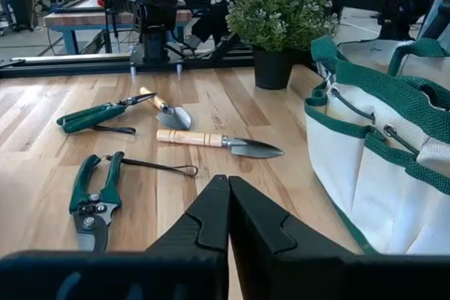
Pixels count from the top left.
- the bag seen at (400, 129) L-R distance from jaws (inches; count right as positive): 5.0
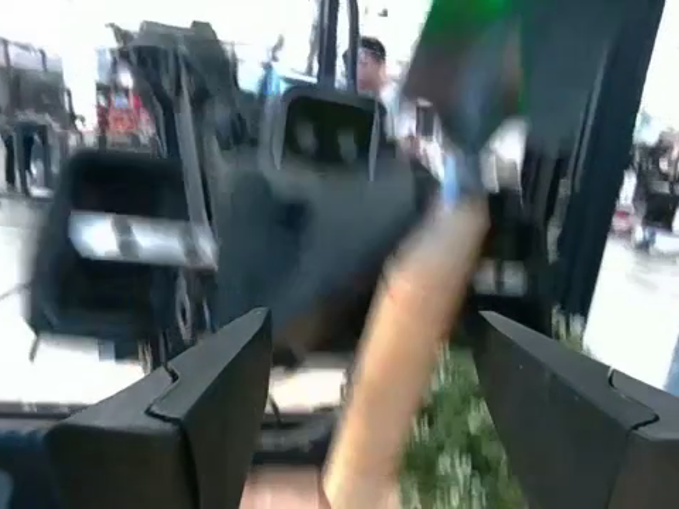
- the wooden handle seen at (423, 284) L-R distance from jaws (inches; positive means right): 0.4
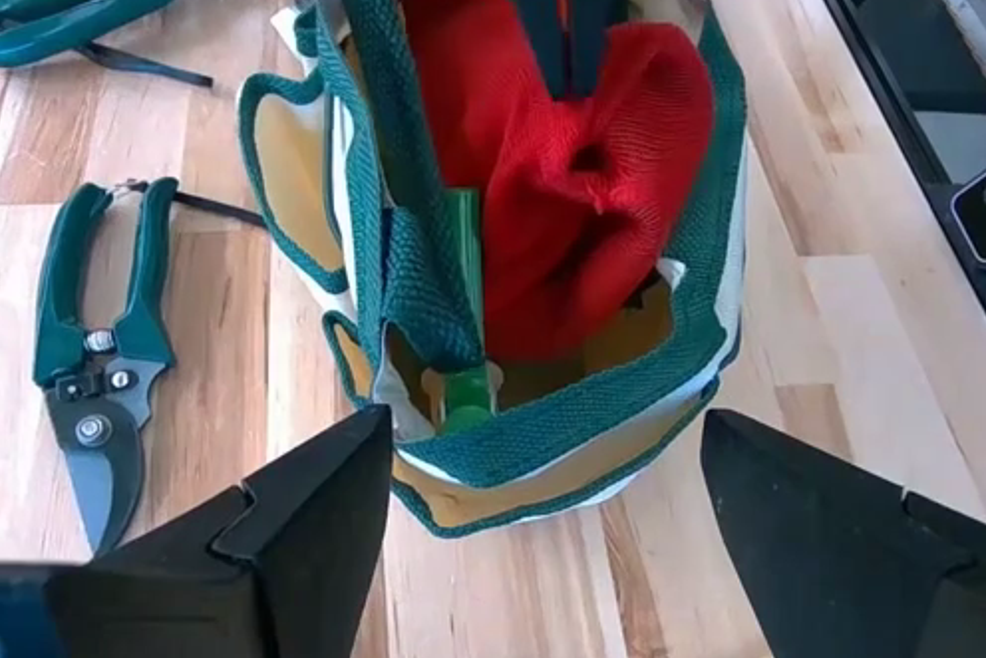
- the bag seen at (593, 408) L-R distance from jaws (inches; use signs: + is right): 0.5
